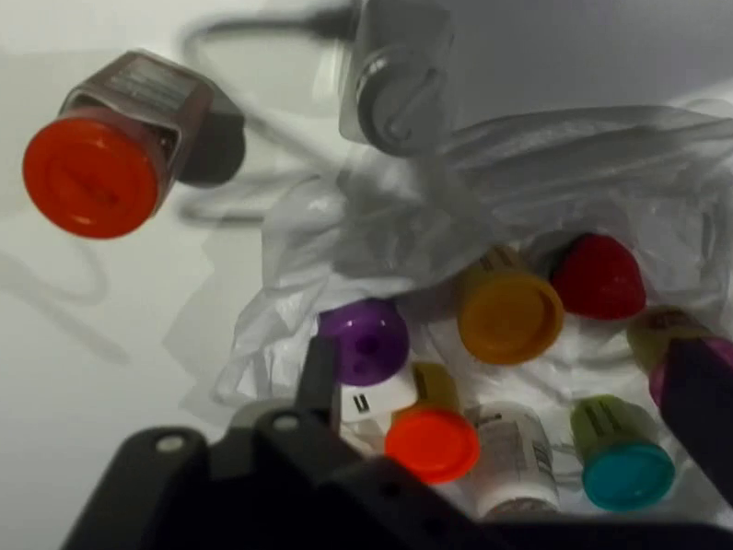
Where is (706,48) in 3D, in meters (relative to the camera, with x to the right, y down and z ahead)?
(0.161, -0.107, 0.317)

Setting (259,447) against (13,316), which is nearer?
(259,447)

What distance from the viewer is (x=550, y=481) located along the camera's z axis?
37.2cm

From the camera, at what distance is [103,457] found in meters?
0.43

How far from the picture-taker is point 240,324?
1.109 ft

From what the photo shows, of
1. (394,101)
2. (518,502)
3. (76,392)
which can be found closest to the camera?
(394,101)

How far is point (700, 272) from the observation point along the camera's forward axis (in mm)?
368

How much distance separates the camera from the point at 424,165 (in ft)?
1.01

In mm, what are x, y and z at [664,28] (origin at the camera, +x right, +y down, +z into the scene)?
(139, -115, 312)

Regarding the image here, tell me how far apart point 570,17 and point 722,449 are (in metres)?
0.23

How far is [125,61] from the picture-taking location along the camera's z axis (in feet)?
0.93

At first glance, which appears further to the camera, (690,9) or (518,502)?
(518,502)

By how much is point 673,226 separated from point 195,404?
11.45 inches

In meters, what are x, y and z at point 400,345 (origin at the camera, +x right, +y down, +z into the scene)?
(0.016, 0.034, 0.327)

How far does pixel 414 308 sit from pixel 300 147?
0.11 m

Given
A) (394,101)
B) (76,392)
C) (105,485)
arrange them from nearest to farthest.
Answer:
(105,485)
(394,101)
(76,392)

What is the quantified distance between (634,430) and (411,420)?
13.6 centimetres

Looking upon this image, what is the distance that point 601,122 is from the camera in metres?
0.32

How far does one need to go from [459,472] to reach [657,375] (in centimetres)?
11.6

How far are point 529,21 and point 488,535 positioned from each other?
275 mm

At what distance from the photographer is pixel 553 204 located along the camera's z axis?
30.9 centimetres

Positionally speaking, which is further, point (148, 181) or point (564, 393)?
point (564, 393)

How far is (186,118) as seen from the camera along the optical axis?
26.6 centimetres
